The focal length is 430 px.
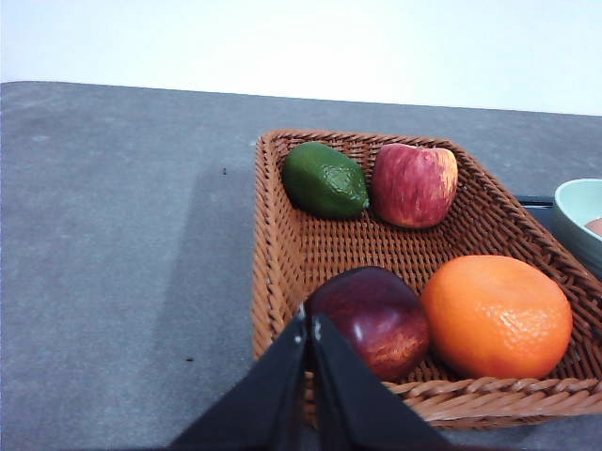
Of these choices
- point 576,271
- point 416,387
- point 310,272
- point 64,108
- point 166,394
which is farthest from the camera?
point 64,108

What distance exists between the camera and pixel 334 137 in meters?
0.407

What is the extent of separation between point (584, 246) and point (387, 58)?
479 mm

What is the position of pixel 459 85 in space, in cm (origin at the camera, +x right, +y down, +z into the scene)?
(24.7, -23.7, 72.6)

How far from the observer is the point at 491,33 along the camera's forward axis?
68.5 cm

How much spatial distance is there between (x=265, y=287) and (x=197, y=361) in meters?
0.075

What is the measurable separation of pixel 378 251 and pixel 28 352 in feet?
0.798

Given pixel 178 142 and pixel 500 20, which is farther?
pixel 500 20

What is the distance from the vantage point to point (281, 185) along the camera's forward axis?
0.364 m

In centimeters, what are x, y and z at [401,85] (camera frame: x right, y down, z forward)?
(14.7, -23.2, 71.6)

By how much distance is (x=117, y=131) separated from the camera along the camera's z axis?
520 millimetres

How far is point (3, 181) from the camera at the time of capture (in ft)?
1.303

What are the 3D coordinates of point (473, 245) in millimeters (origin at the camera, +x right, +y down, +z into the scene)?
(127, 17, 338)

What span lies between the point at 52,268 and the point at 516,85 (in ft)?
2.425

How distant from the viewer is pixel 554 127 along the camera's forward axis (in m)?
0.707

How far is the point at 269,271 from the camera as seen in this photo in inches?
8.94

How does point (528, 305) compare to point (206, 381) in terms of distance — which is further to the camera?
point (206, 381)

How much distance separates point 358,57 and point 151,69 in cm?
32.2

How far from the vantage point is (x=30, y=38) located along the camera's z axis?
61.6cm

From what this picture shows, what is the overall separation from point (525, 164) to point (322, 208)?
0.341 m

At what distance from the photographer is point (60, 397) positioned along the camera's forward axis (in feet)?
0.734

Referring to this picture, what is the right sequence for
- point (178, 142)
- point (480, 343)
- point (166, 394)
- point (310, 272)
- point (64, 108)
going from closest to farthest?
point (480, 343) → point (166, 394) → point (310, 272) → point (178, 142) → point (64, 108)

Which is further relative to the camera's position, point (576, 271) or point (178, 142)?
point (178, 142)
